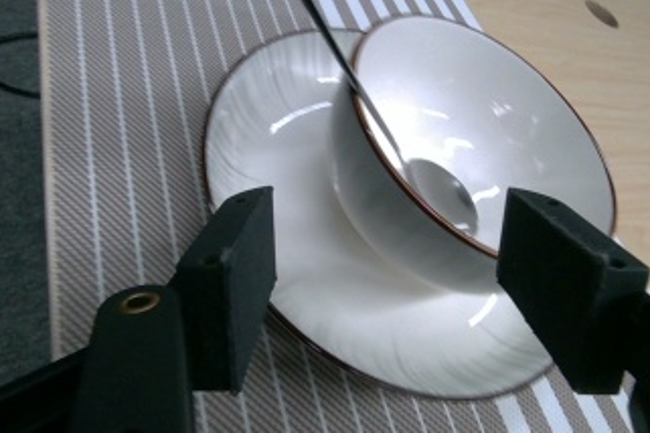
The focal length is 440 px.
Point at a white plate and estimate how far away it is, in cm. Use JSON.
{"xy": [446, 344], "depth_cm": 17.5}
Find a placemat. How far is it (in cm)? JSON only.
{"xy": [158, 15], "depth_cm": 22.9}
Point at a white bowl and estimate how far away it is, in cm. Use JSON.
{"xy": [476, 114], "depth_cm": 19.9}
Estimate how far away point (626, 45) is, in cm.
49.0
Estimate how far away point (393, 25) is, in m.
0.168
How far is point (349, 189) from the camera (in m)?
0.143
